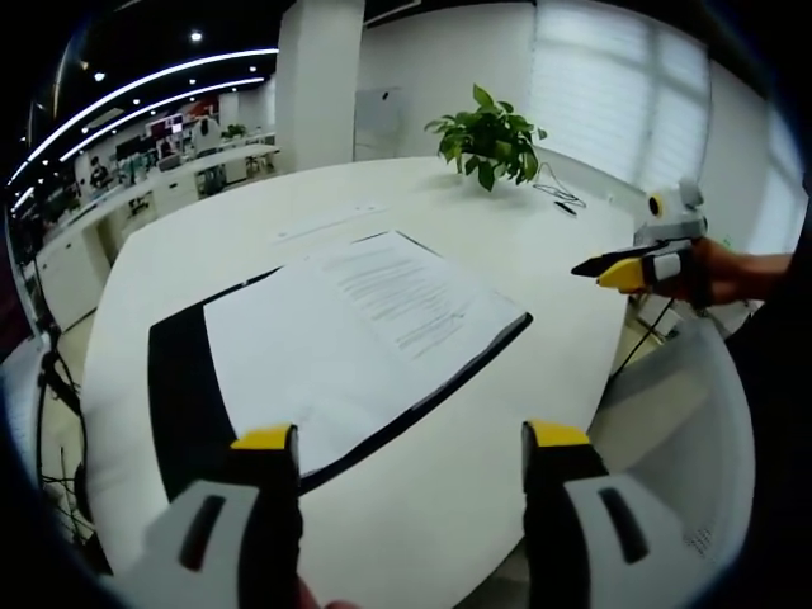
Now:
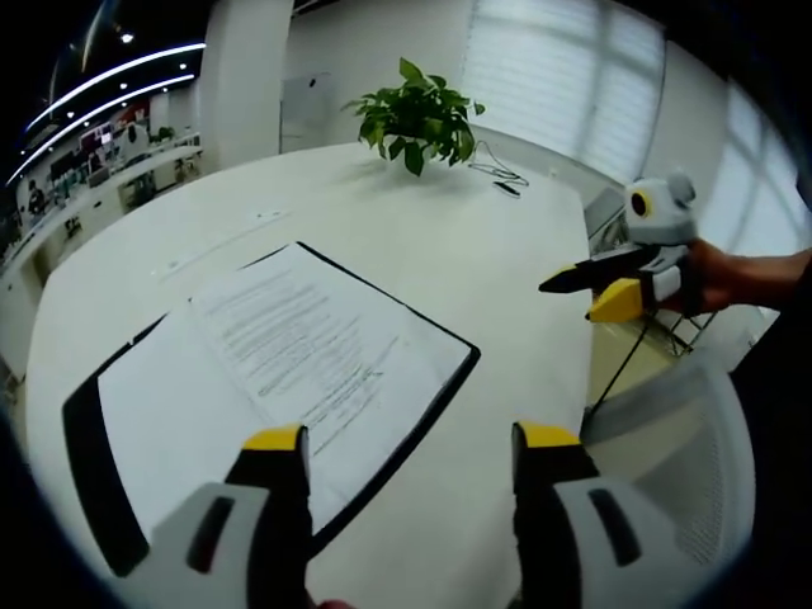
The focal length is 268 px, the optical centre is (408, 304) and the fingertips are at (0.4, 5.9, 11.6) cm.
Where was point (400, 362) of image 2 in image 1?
[477, 312]
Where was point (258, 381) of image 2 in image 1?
[371, 311]
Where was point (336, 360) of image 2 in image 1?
[431, 305]
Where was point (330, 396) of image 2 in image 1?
[427, 325]
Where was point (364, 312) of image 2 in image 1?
[451, 280]
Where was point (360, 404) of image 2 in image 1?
[448, 332]
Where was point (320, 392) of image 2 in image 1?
[419, 322]
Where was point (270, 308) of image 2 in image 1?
[379, 269]
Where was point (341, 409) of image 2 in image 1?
[435, 333]
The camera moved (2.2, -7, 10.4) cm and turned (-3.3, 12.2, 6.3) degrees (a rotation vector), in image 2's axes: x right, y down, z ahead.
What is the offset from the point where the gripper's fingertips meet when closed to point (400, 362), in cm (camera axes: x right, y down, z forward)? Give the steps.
Match in image 1: (477, 312)
Lens distortion: small
With the camera's turn undone = (477, 312) rotated by (3.3, -12.2, -6.3) degrees = (418, 292)
Parallax in y = 292 - 362 = -70 px
Pixels from centre = 292 - 304 = -12 px
Depth = (focal length * move down - pixels from centre * move ahead) / parallax = (268 * (-7) - (-12) * 10.4) / (-70) = (-1876 - (-124.8)) / (-70) = -1751.2 / (-70) = 25.0 cm
Right of the camera = (x - centre x) * depth / focal length = (400 - 408) * 25.0 / 268 = -0.7 cm
Down from the camera = (y - centre y) * depth / focal length = (362 - 304) * 25.0 / 268 = 5.4 cm
From the fingertips = (right, down, depth) - fingertips = (-0.7, 5.4, 25.0) - (0.4, 5.9, 11.6) = (-1.1, -0.5, 13.4) cm
If I closed now, would that point be between the fingertips? no
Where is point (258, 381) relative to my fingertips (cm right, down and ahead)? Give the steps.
Match in image 1: (371, 311)
Lens distortion: too large to triangulate
Depth ≈ 20.6 cm
Right of the camera ≈ -13.5 cm
Down from the camera ≈ 6.9 cm
From the fingertips = (right, down, depth) - fingertips = (-13.5, 6.9, 20.6) - (0.4, 5.9, 11.6) = (-13.9, 1.0, 9.0) cm
If I closed now, would that point be between the fingertips? no
